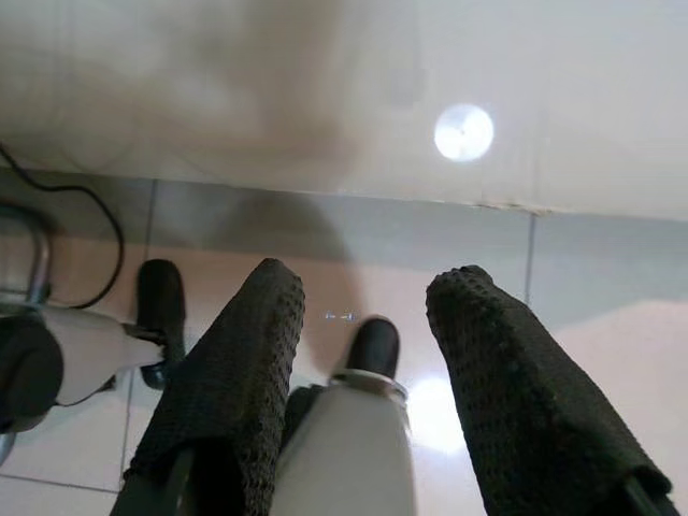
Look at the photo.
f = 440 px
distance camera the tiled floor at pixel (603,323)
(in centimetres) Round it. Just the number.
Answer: 63
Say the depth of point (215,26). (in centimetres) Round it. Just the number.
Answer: 22
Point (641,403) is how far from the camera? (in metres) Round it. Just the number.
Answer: 0.61
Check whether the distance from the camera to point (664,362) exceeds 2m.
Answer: no
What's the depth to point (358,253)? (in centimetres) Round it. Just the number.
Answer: 66
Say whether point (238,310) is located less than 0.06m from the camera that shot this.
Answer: no
